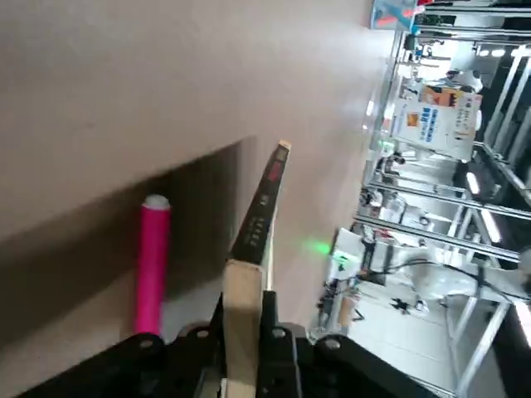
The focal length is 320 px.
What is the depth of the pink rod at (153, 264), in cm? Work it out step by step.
True size ≈ 1.8 cm
Endpoints: (137, 263), (166, 265)
Size in the image = √((166 − 137)² + (265 − 263)²) = 29 px
Depth = focal length × true size ÷ size in the image = 320 × 1.8 ÷ 29 = 19.9 cm
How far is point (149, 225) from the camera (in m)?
0.193
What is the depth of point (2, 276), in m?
0.127
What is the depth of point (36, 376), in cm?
15.3
